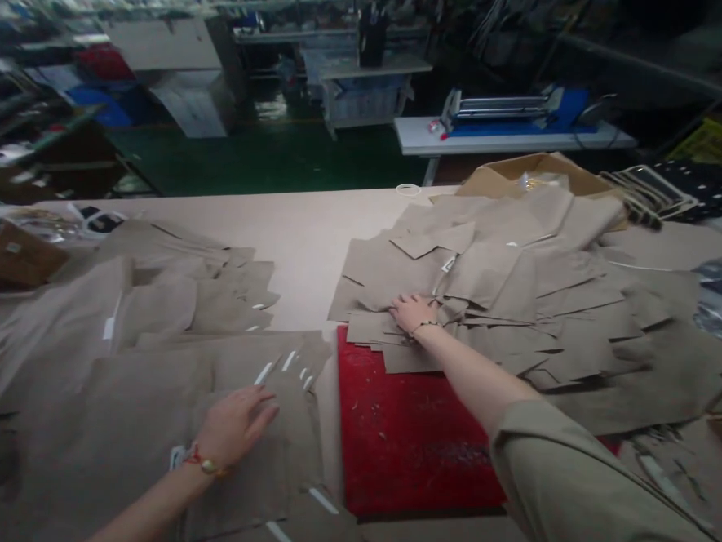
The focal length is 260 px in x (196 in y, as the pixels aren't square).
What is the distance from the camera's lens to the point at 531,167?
2.921 feet

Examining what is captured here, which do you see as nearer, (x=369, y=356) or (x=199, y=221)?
(x=369, y=356)

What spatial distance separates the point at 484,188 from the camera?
86.3 cm

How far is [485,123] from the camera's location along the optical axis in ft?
4.69

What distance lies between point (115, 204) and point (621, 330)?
1.56 meters

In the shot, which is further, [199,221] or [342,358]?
[199,221]

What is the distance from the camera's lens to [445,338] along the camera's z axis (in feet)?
1.45

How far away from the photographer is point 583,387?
0.50 meters

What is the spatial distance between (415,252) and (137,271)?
72.1 centimetres

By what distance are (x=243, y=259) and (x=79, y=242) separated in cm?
54.4

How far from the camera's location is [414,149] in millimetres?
1405

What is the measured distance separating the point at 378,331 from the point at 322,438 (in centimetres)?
27.5

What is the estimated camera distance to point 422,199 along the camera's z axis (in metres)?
0.95

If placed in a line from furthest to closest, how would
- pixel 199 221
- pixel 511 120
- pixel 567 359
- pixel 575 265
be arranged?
pixel 511 120 → pixel 199 221 → pixel 575 265 → pixel 567 359

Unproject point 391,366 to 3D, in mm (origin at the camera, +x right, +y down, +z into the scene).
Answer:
(60, 259, 526)

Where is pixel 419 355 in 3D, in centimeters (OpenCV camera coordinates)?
(12.0, 23.4, 53.8)

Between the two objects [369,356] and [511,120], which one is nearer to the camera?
[369,356]

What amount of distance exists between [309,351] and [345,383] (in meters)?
0.12

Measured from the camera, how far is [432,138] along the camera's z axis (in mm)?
1441

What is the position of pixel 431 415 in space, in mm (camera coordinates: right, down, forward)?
(128, 350, 470)

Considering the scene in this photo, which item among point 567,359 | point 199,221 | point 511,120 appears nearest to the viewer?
point 567,359

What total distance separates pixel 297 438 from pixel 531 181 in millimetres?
1099

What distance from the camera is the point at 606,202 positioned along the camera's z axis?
66.6 cm
